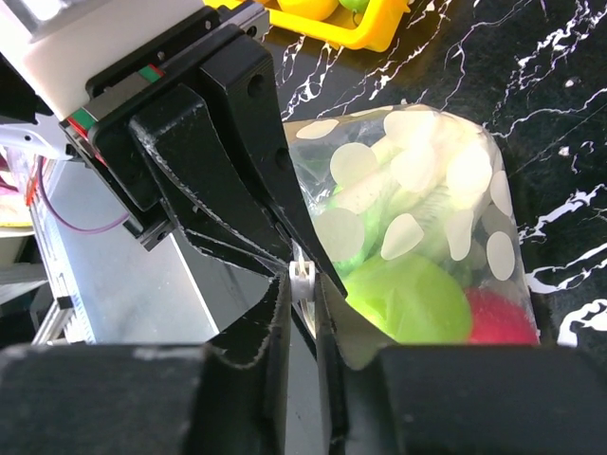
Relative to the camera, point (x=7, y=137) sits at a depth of 36.9cm.
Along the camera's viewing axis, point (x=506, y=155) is 29.2cm out.
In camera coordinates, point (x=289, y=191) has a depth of 15.3cm.
